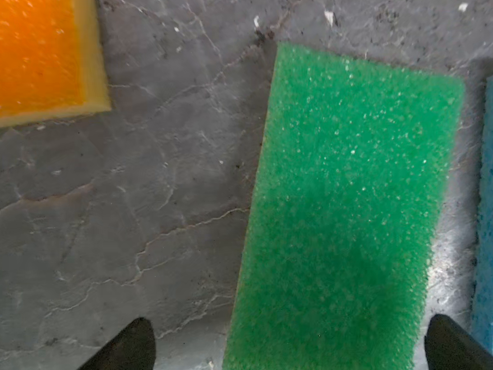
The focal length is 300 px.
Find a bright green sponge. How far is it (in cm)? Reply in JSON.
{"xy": [361, 120], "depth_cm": 10.5}
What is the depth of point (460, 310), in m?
0.13
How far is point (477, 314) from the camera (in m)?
0.12
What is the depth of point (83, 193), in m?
0.13
